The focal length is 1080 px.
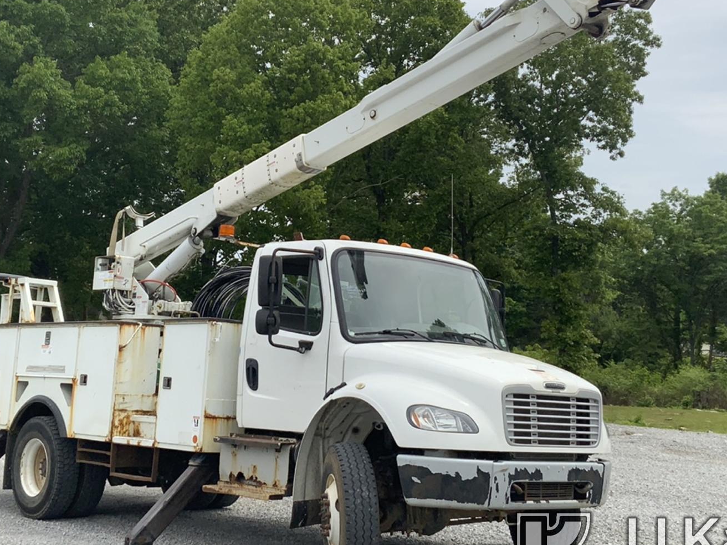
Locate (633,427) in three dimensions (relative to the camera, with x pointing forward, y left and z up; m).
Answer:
(27.43, -6.71, -3.86)

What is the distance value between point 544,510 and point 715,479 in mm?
9014

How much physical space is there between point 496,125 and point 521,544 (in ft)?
97.2

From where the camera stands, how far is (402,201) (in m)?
35.8

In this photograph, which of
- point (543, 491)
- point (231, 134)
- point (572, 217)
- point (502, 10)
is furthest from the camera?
point (572, 217)

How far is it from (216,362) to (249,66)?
2365 centimetres

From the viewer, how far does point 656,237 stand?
203 ft

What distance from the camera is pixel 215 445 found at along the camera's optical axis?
9.60m

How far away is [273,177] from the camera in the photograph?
1192cm

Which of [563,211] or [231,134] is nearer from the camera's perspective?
[231,134]

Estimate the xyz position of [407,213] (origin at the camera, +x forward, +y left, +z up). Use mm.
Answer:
(35565, -1442, 1938)

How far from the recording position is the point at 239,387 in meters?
9.56

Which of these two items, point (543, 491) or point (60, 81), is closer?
point (543, 491)

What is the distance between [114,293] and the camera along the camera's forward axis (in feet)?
44.9

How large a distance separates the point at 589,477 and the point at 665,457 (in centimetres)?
1228

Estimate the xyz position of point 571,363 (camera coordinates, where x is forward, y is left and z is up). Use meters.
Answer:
(35.06, -6.63, -2.88)

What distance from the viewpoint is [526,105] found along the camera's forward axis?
37.1 metres

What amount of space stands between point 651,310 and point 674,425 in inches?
1392

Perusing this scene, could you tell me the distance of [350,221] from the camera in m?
34.8

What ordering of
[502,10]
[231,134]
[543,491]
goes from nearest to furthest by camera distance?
[543,491] → [502,10] → [231,134]

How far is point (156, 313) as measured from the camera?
13.0m

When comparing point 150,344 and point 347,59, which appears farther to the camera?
point 347,59

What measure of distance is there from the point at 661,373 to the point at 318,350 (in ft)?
137
